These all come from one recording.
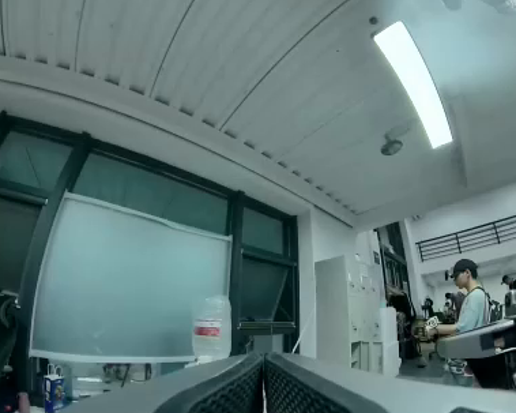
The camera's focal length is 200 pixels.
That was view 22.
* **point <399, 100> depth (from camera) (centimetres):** 161
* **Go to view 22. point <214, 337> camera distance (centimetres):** 109
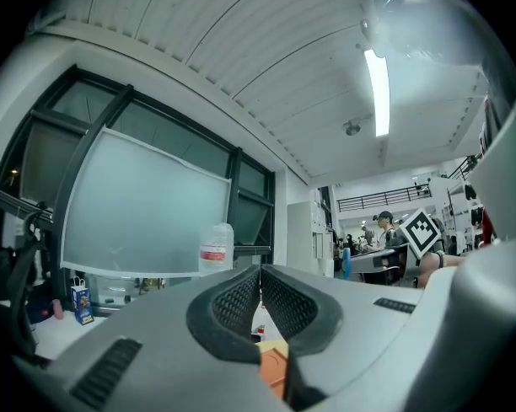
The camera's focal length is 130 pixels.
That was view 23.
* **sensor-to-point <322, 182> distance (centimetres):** 309
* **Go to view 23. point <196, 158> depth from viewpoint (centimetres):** 149
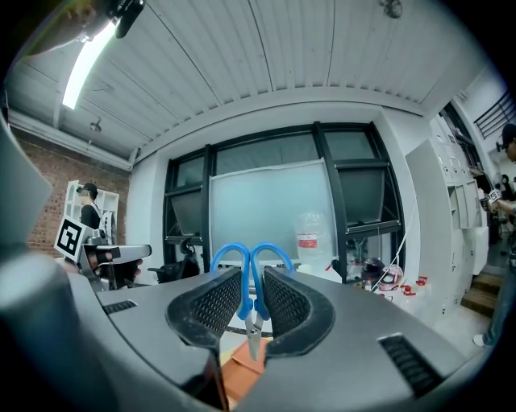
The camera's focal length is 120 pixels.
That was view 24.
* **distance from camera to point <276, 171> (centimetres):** 153
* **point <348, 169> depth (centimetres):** 126
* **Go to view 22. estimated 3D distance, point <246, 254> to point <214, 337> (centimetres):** 111
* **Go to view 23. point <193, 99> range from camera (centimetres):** 107
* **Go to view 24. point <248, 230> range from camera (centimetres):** 152
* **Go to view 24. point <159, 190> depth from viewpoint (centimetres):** 179
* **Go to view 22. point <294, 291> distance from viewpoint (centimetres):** 236
